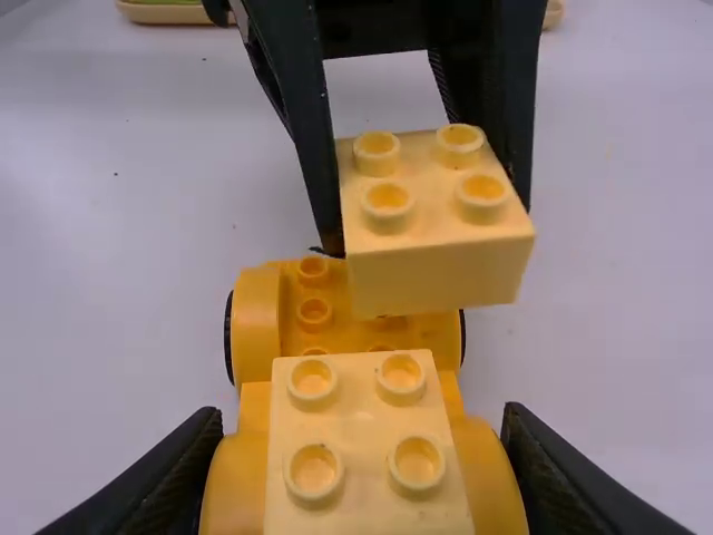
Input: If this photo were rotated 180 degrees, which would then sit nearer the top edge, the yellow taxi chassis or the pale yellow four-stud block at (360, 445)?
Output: the pale yellow four-stud block
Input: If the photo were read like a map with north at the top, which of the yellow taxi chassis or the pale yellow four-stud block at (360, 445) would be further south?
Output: the pale yellow four-stud block
